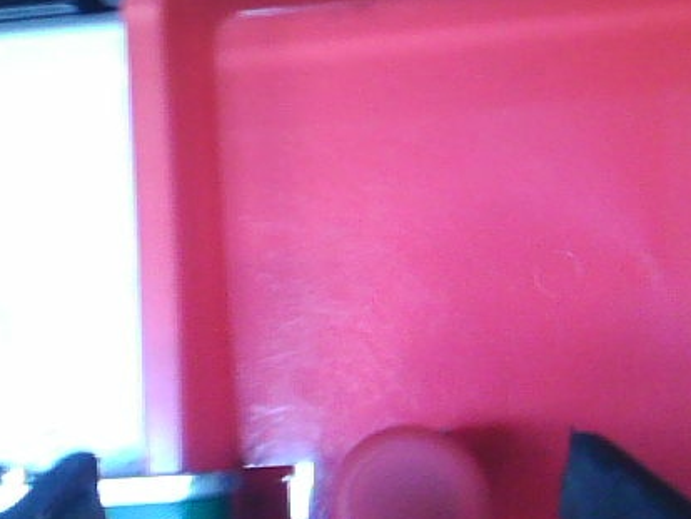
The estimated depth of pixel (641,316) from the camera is 11 inches.
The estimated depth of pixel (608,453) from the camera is 4 inches.
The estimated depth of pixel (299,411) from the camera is 11 inches.
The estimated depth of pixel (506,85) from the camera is 11 inches.
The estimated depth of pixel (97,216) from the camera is 11 inches.
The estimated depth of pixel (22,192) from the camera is 12 inches.
